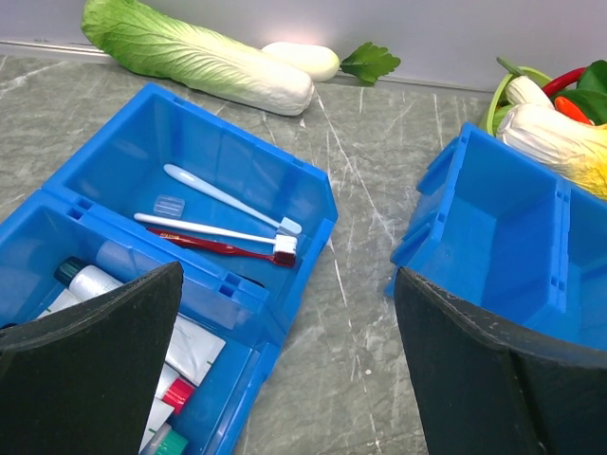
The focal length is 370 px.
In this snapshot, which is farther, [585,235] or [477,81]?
[477,81]

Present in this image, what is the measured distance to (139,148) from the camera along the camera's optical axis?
0.388 m

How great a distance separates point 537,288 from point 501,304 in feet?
0.175

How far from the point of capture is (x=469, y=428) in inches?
3.19

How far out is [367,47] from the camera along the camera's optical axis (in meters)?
0.581

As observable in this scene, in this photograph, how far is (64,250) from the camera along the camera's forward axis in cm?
34.4

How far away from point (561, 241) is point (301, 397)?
346 millimetres

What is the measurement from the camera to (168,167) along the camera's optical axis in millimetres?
449

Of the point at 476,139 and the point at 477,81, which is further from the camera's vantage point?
the point at 477,81

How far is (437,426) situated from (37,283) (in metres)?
0.359

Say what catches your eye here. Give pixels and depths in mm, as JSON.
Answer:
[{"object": "blue bin", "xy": [237, 142], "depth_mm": 382}]

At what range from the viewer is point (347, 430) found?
0.379 metres

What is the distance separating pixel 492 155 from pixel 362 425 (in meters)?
0.374

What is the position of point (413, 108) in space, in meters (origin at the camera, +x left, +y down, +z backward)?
(-0.195, -0.212, -0.645)

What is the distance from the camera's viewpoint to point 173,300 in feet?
0.458

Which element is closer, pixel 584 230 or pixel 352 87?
pixel 584 230

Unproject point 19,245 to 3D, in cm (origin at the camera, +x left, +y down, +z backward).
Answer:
(22.1, 1.3, -28.6)

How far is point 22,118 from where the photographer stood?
0.440 meters
